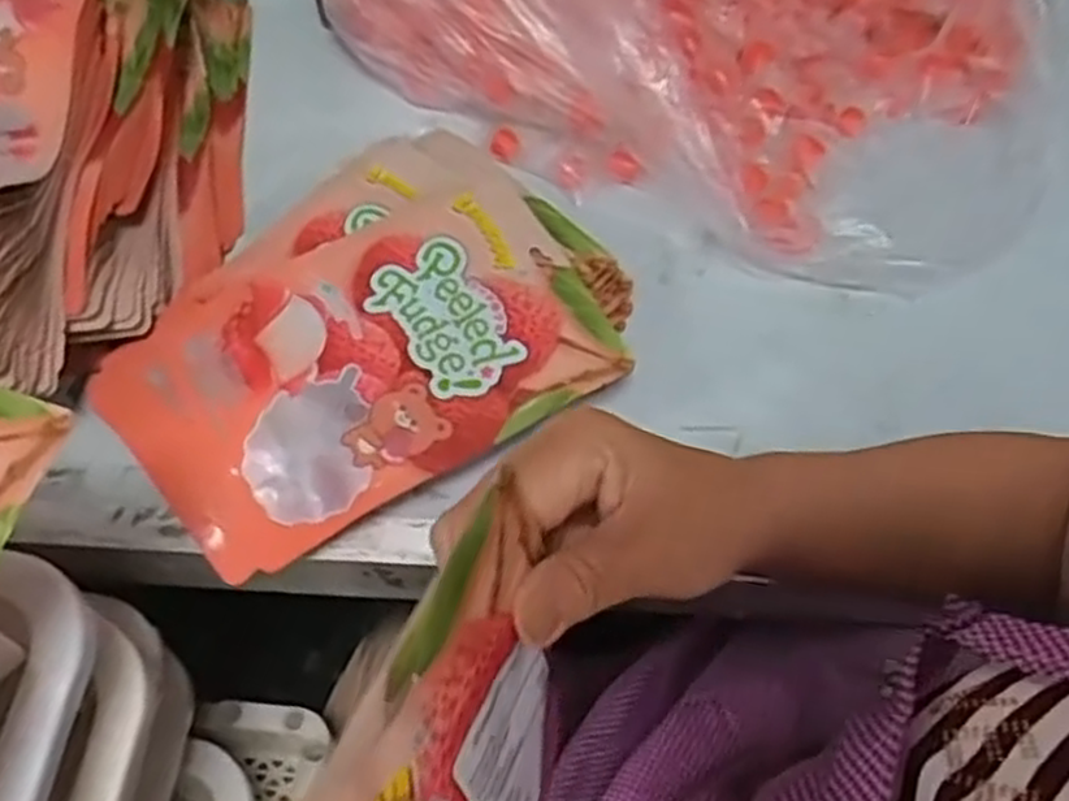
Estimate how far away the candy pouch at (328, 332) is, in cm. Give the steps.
Edge pixels: (177, 517), (572, 221)
Physical size ≈ 27.4 cm
Size in the image = sqrt((572 - 177)^2 + (517 - 221)^2) = 494 px
Focal length ≈ 940 px
Distance from the camera = focal length * physical size / size in the image = 940 * 27.4 / 494 = 52.1 cm
